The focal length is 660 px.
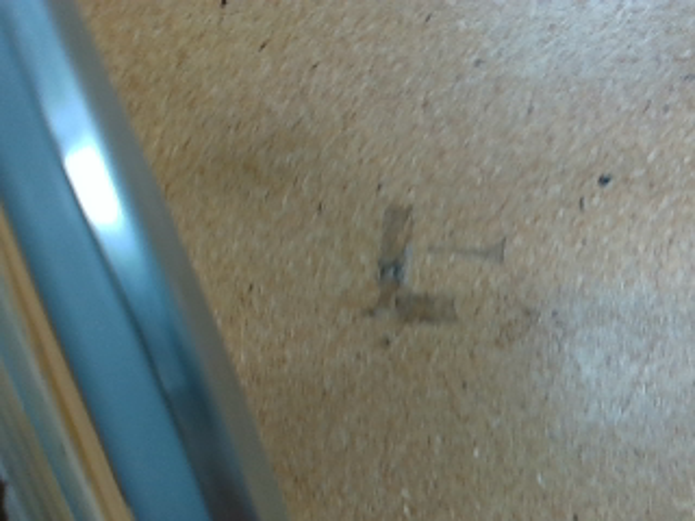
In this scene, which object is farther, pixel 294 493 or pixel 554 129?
pixel 294 493

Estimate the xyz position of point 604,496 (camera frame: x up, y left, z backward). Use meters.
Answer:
(-0.088, -0.091, -0.248)

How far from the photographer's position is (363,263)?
0.256 m

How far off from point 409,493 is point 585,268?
11.3 centimetres

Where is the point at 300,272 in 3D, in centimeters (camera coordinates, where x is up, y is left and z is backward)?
(-0.5, 2.3, -26.2)

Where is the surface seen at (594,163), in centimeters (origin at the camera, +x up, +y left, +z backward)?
(3.3, -8.1, -23.1)

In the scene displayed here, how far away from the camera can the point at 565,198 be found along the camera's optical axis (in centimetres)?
23.5

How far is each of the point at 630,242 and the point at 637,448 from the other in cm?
7.6

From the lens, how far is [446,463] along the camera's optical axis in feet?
0.854

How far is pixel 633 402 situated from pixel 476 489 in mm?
68

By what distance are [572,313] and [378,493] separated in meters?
0.106

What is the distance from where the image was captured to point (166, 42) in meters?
0.259

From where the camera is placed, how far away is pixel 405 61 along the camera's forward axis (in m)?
0.240

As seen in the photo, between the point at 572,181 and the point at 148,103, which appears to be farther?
the point at 148,103

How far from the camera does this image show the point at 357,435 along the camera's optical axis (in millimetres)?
267

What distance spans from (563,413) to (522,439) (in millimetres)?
19

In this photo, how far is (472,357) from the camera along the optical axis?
0.251 metres

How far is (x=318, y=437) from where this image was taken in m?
0.271

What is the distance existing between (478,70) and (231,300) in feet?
0.429

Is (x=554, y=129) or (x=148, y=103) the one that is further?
(x=148, y=103)

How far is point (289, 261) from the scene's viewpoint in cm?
26.2
